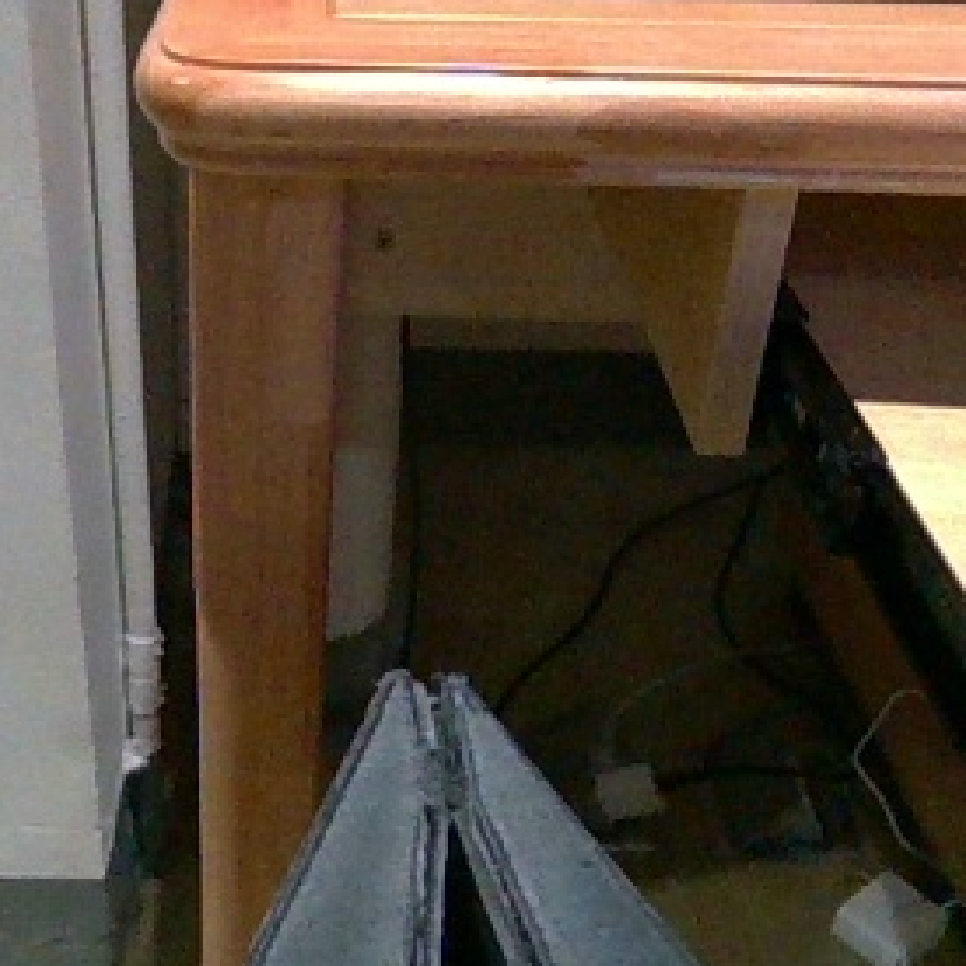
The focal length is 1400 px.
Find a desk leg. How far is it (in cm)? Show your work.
Location: (264, 523)
Edge pixels: (197, 598), (327, 598)
Apparent size = 327 - 197 = 130 px
Physical size ≈ 3.8 cm
Depth = focal length × physical size / apparent size = 1400 × 3.8 / 130 = 40.9 cm
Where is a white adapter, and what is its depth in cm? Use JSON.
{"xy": [890, 929], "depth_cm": 99.8}
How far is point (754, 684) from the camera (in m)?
1.23
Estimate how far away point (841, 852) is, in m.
1.07
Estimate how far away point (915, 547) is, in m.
0.29
